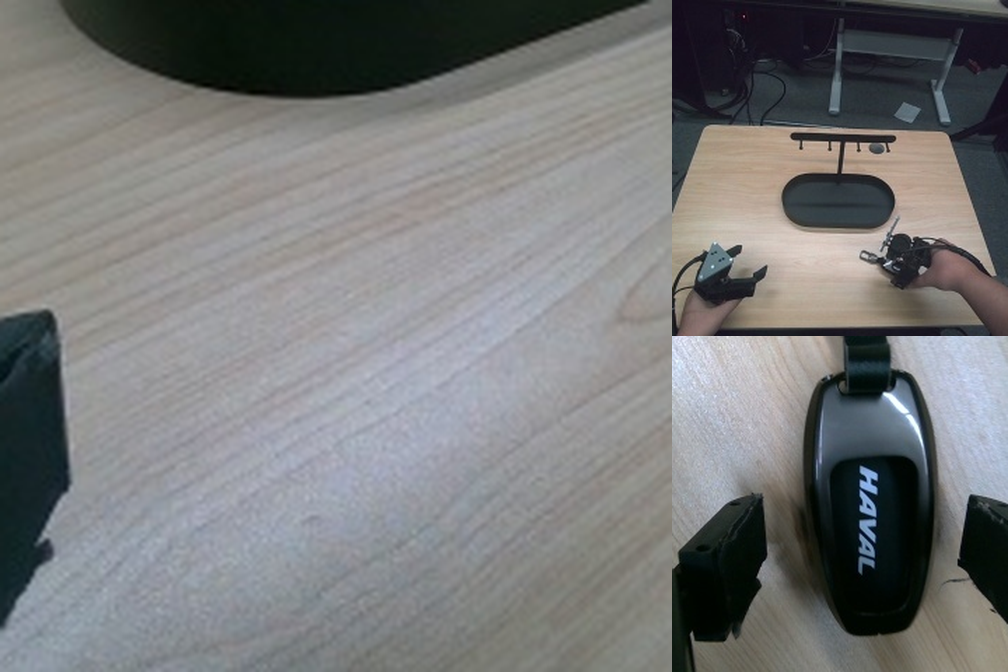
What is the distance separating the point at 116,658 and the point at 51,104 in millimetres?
149

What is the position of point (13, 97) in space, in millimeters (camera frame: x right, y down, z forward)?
(-87, -64, 218)

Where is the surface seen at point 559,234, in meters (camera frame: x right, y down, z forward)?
(0.054, -0.025, 0.202)

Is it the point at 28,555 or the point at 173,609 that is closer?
the point at 28,555

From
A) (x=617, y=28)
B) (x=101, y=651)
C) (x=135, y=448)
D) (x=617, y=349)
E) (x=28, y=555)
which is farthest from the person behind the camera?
(x=617, y=28)

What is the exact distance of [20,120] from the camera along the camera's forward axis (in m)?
0.21

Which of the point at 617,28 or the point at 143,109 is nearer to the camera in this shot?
the point at 143,109

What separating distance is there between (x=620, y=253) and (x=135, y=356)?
11.5cm

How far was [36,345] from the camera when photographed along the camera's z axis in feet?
0.29

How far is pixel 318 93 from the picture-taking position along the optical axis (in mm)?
229

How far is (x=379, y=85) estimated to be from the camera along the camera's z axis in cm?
23.3

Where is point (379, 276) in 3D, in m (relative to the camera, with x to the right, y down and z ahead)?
(0.010, -0.013, 0.187)

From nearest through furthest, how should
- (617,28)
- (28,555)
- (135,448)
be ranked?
1. (28,555)
2. (135,448)
3. (617,28)

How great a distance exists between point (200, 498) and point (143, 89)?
128 millimetres

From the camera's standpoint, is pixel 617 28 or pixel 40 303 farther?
pixel 617 28

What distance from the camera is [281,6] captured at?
20.9cm

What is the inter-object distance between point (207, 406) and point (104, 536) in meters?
0.03

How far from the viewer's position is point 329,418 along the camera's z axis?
0.16 m

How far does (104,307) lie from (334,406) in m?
0.05

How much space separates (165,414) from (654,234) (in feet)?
0.41

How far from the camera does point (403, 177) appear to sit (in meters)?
0.21

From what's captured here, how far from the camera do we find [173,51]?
0.22 metres

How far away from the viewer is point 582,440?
0.538ft
